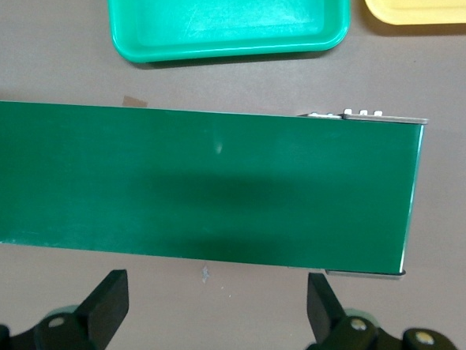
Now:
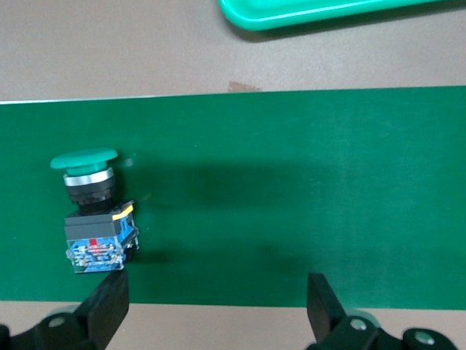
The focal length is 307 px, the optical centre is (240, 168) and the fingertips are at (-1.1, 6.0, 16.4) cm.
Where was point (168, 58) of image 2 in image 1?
[81, 75]
